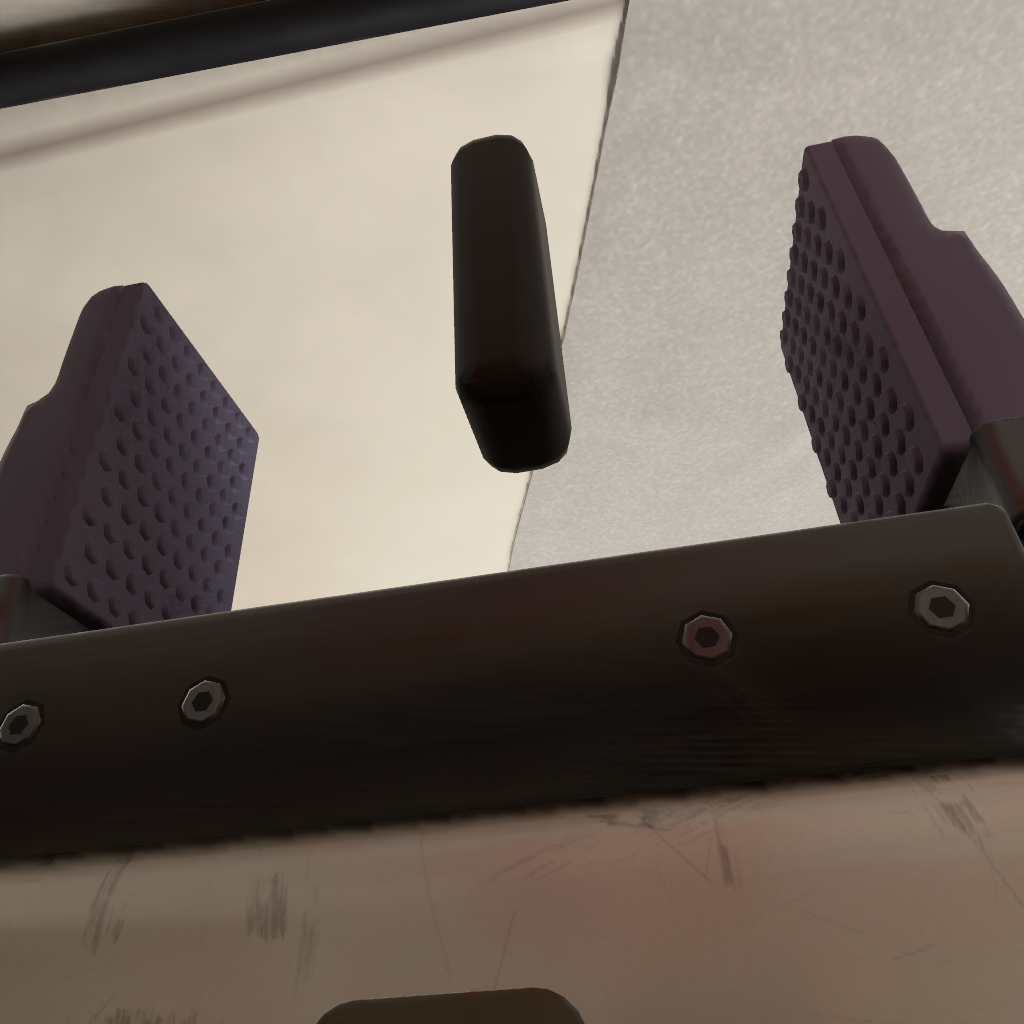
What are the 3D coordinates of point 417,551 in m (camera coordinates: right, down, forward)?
(-0.042, 0.018, 0.354)

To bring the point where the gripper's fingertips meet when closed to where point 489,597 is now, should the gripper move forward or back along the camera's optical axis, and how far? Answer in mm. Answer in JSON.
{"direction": "back", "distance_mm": 58}

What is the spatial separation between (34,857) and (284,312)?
0.632 feet

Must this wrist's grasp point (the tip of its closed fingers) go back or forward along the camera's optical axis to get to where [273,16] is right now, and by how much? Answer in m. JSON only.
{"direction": "forward", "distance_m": 0.034}

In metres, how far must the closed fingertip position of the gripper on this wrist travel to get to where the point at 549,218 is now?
0.100

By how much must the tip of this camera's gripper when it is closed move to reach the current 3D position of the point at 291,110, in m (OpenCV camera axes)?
(-0.047, -0.062, 0.058)

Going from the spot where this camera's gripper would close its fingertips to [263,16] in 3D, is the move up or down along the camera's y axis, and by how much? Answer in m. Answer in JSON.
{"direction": "up", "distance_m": 0.069}

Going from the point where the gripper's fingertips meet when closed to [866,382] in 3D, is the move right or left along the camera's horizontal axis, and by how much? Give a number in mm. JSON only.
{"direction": "right", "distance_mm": 47}

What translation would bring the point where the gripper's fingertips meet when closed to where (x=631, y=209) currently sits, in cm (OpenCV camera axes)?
(3.6, -4.9, 8.4)

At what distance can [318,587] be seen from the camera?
14.80 inches

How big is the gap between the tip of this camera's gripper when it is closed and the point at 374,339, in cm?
12.7

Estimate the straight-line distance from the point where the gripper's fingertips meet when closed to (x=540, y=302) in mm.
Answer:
44

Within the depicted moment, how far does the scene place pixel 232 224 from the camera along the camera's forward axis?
8.27 inches

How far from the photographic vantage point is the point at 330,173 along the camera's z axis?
199 millimetres

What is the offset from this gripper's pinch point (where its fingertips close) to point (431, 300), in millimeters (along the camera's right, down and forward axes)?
(-20, -31, 108)

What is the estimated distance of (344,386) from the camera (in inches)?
10.37

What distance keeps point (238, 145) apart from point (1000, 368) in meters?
0.178

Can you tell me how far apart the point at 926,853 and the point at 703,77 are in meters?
0.180

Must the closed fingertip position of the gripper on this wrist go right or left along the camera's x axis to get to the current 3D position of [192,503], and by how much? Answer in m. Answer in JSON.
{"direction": "left", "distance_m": 0.045}

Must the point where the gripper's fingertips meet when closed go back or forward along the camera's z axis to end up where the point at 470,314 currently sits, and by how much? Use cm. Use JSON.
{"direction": "back", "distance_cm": 4.3}
